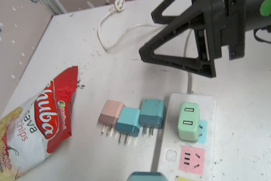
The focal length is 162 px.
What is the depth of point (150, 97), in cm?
33.5
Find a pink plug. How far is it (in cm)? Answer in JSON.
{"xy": [111, 113], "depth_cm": 31.3}
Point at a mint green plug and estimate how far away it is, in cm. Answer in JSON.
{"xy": [188, 121], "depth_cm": 21.4}
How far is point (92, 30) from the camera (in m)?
0.492
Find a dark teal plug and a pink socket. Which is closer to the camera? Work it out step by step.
Dark teal plug: pixel (151, 115), depth: about 28.6 cm
Pink socket: pixel (192, 160), depth: about 23.5 cm
Compare the depths: 23.5 < 28.6
Closer to the camera: pink socket
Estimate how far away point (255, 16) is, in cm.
15.3
